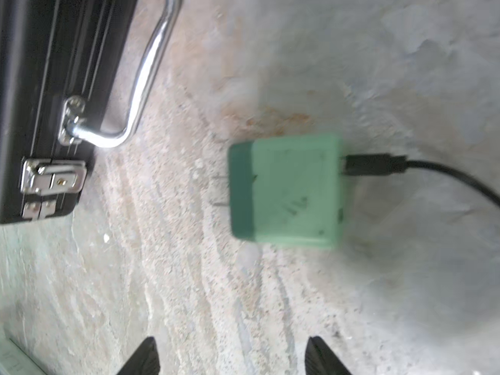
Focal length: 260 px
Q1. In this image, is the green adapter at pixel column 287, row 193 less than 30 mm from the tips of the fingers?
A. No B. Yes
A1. A

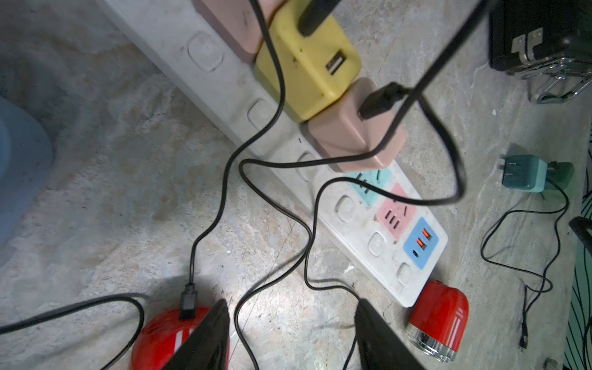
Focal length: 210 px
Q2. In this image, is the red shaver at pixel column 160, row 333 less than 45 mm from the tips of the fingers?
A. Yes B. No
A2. B

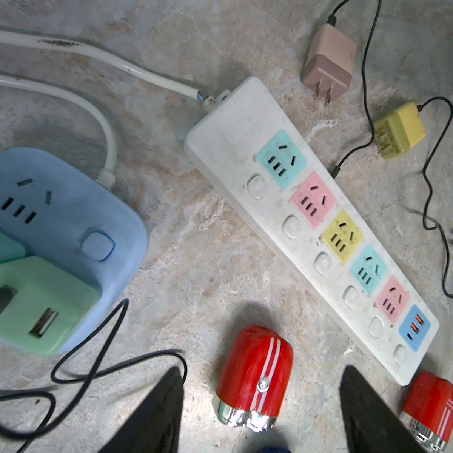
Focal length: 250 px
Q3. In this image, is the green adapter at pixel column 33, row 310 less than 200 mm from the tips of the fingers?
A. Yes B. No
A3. A

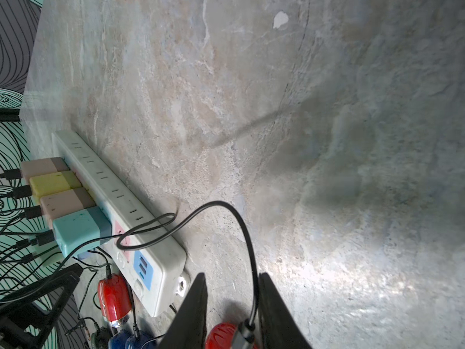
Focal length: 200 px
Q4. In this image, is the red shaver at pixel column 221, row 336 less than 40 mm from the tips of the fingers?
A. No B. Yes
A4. A

